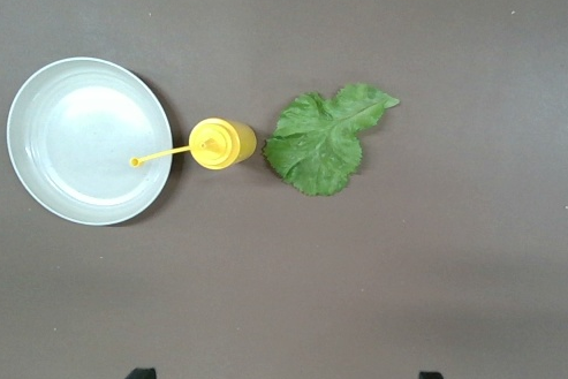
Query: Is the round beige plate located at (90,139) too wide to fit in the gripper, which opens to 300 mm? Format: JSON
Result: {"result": false}
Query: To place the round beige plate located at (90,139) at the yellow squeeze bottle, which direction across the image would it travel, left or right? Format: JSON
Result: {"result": "right"}
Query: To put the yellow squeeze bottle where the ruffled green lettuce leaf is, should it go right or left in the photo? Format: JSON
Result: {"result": "right"}
